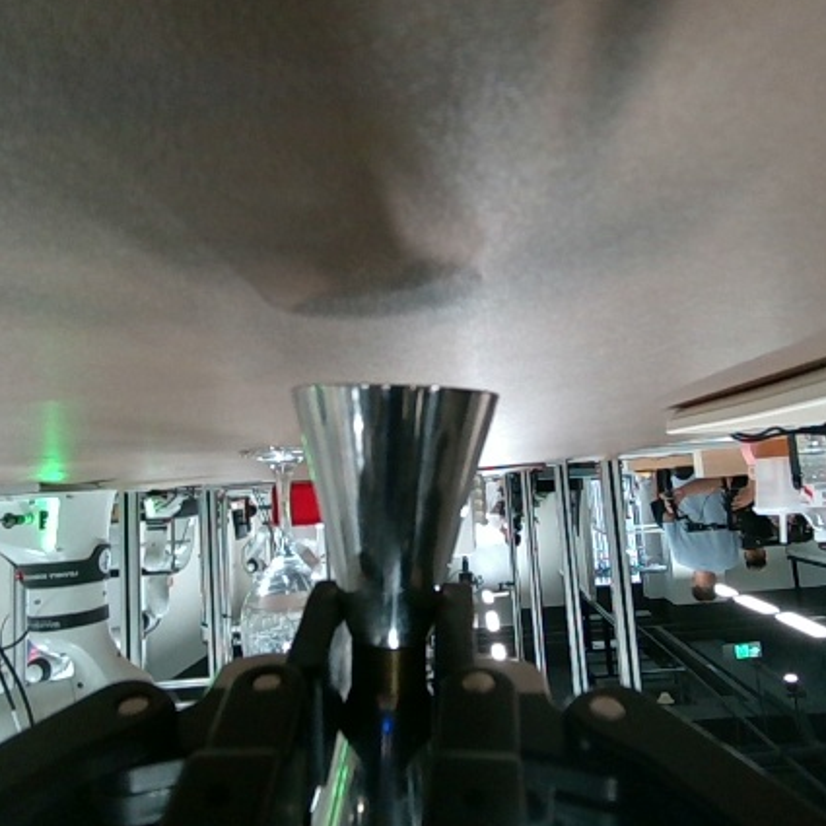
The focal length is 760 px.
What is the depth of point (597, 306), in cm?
16.6
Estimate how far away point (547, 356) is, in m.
0.234
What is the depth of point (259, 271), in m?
0.122
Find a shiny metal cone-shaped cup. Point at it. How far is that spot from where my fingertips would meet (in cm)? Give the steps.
Where the fingertips would meet: pixel (390, 654), depth: about 16.4 cm
Shiny metal cone-shaped cup: pixel (395, 449), depth: about 13.4 cm
Ahead = object depth - fingertip depth = 13.4 - 16.4 = -3.0 cm
Right of the fingertips: about 0.3 cm
Down from the fingertips: about -4.8 cm
Straight-line distance = sqrt(ahead^2 + right^2 + down^2) = sqrt((-3.0)^2 + 0.3^2 + (-4.8)^2) = 5.7 cm
